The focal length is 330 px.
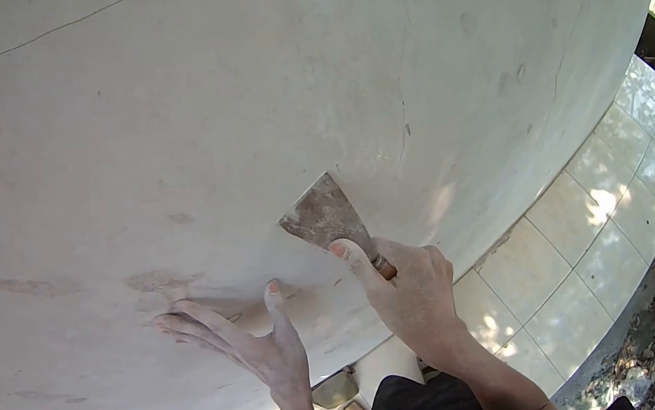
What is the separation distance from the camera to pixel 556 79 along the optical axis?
0.446 metres

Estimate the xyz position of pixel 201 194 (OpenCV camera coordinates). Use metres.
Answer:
(-0.074, -0.006, 0.183)

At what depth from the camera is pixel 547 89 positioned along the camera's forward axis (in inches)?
17.38

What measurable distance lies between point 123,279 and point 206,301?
10.0 centimetres

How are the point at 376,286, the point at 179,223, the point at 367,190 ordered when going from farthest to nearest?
the point at 367,190 > the point at 376,286 > the point at 179,223

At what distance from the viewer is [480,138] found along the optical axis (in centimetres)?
38.7

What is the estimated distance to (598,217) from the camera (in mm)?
1344

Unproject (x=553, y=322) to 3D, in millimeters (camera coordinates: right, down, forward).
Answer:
(1071, 553, 1195)

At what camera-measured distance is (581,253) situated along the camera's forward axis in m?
1.283

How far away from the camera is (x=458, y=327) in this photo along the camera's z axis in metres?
0.261

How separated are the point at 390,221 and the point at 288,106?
250 mm

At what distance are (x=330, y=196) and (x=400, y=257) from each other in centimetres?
7.6

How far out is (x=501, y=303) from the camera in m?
1.363

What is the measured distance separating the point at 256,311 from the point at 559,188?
1770 mm

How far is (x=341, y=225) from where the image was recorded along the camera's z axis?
262 mm

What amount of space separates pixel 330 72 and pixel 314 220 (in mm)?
120

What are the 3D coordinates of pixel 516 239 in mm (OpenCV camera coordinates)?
(961, 176, 1451)

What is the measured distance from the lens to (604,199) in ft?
4.407

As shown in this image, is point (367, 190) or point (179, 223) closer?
point (179, 223)

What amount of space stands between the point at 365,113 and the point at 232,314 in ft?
0.807

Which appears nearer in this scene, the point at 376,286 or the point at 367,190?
the point at 376,286

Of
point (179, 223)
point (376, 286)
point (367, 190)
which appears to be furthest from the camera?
point (367, 190)
